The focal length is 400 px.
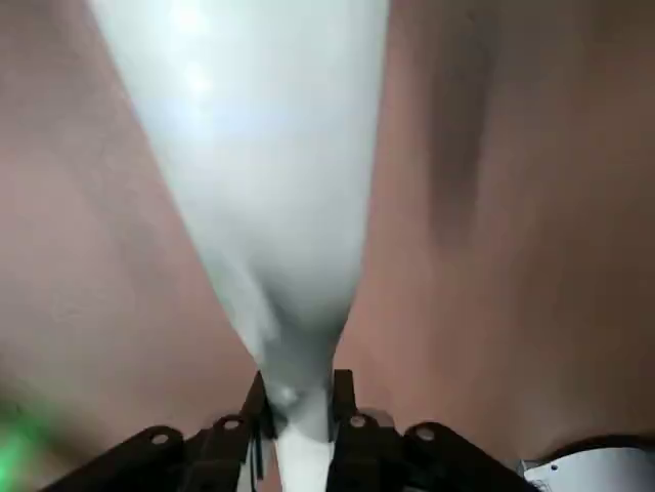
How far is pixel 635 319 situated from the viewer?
35.1 cm

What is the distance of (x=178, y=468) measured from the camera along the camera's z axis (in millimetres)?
83

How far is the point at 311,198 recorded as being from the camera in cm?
8.0

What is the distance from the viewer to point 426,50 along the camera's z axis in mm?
198

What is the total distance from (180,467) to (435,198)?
0.710 ft

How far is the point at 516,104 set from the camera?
217mm

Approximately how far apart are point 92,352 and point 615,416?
591 millimetres

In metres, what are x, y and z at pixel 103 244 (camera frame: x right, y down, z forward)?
(-0.158, -0.002, 0.277)

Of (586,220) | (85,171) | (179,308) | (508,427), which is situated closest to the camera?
(85,171)

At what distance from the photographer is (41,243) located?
275mm

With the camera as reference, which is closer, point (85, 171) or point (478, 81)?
point (478, 81)

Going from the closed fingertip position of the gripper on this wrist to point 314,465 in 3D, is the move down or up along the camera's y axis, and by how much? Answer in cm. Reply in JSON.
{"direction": "down", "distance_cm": 2.4}

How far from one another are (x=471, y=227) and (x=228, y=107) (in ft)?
0.79

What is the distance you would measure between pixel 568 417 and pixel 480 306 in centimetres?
27.1

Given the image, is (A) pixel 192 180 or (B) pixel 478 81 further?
(B) pixel 478 81

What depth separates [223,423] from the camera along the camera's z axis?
108mm

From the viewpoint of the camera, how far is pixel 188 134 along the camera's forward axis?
0.227 feet

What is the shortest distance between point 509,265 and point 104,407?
0.44 m

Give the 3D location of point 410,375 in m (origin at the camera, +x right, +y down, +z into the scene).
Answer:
(0.084, 0.130, 0.403)

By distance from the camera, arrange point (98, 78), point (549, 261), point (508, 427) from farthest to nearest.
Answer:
1. point (508, 427)
2. point (549, 261)
3. point (98, 78)

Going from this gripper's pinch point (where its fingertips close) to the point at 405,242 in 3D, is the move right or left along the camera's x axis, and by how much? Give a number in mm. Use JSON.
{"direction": "right", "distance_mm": 63}

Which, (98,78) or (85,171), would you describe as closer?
(98,78)

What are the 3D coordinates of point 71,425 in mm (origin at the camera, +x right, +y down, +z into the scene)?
(-300, 208, 458)

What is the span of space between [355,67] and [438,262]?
0.25 m

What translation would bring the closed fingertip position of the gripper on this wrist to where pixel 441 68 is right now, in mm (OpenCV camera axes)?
(67, -147, 48)

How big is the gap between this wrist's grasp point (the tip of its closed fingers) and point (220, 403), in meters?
0.32

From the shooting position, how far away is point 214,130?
68mm
